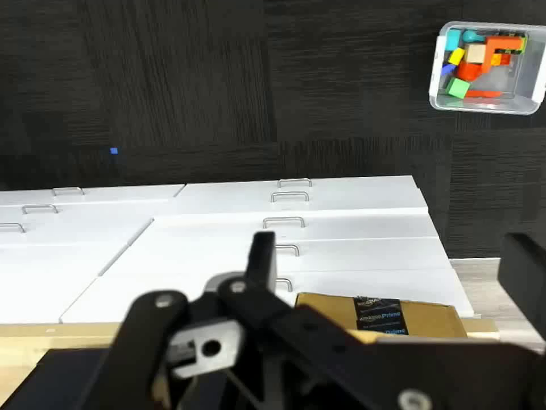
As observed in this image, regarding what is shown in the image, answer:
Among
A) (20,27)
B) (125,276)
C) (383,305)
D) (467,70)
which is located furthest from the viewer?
(20,27)

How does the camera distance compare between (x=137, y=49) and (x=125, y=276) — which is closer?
(x=125, y=276)

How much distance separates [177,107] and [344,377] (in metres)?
1.520

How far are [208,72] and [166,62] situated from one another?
0.142 meters

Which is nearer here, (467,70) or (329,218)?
(329,218)

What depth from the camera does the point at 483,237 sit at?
1524mm

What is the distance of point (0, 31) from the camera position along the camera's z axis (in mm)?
1493

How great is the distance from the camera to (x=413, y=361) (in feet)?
0.282

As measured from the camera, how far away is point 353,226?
106.6 cm

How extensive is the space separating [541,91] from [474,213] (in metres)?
0.486

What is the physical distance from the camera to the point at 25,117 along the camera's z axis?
161.5 cm

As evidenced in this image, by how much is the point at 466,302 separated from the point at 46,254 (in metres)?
0.985

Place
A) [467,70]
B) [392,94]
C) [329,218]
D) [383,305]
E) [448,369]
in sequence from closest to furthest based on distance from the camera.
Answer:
1. [448,369]
2. [383,305]
3. [329,218]
4. [467,70]
5. [392,94]

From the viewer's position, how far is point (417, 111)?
1380 millimetres

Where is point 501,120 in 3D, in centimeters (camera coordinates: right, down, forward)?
(77.2, -28.6, 134.7)

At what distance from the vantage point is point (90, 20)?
4.693 ft

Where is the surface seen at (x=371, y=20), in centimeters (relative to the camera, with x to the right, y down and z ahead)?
(31.1, -58.0, 129.0)

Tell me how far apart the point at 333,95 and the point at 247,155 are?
37.5cm

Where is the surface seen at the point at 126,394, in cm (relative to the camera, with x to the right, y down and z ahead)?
(-2.7, 3.6, 8.1)

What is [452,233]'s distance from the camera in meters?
1.538

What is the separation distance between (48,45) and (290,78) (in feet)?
2.704

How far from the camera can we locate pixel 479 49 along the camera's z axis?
1239 millimetres

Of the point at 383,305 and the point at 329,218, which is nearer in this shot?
the point at 383,305
